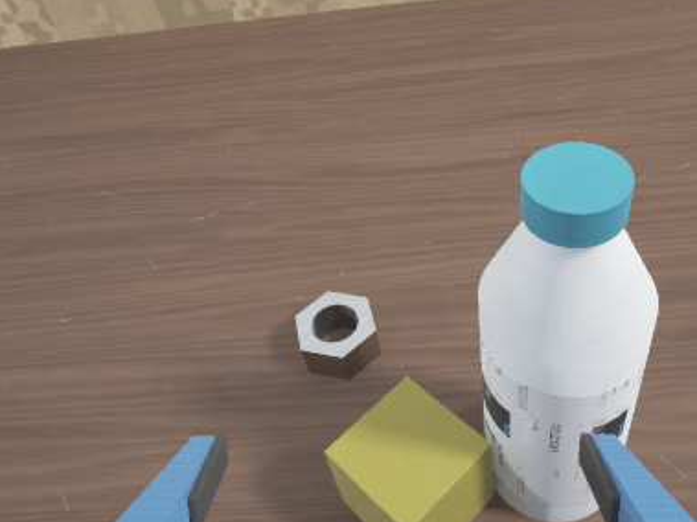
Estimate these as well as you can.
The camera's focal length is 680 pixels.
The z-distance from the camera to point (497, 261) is 216 mm.
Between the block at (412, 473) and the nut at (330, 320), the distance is 122 mm.
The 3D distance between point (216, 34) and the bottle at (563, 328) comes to 522 mm.
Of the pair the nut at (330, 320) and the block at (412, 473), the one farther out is the nut.
